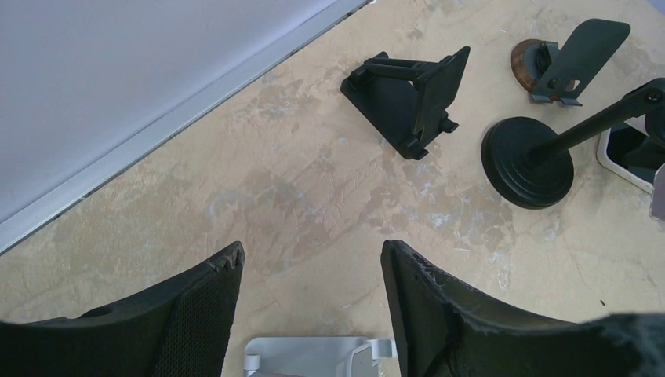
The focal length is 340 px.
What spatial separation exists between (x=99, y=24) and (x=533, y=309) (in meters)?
0.442

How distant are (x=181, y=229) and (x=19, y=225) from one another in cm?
12.5

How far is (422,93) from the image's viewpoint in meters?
0.287

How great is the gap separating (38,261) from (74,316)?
0.054 metres

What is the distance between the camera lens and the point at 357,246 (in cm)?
32.4

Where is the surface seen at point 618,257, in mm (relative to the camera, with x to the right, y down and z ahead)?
(322, 75, 382)

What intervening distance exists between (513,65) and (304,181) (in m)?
0.324

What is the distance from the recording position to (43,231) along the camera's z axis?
274 millimetres

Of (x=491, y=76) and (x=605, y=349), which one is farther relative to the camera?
(x=491, y=76)

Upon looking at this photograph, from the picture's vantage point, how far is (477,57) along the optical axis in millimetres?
434

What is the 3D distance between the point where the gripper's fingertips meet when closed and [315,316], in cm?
17.1

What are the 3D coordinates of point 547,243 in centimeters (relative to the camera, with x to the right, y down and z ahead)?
(23.2, 5.7, 36.9)

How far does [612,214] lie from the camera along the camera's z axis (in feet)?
1.310

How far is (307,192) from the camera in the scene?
0.330m

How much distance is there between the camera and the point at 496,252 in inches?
13.85

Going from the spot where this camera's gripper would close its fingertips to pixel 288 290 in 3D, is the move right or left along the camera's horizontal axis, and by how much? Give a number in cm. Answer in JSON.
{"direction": "left", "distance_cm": 3.6}

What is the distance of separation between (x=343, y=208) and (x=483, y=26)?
13.07 inches

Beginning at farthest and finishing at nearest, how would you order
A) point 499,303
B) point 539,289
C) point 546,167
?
1. point 546,167
2. point 539,289
3. point 499,303

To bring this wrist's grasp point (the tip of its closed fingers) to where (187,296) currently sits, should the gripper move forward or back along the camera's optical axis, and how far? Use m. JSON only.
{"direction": "back", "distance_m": 0.058}

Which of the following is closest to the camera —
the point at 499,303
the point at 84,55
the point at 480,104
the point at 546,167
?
the point at 499,303

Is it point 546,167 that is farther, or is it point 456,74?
point 546,167

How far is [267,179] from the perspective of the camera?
0.327m

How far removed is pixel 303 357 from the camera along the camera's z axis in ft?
0.910

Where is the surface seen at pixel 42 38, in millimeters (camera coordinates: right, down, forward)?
(-178, -92, 201)

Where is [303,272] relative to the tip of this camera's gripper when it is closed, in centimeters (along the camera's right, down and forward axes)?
(-2.3, 4.9, 15.8)

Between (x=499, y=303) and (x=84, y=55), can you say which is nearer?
(x=499, y=303)

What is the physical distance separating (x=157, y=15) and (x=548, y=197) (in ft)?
1.351
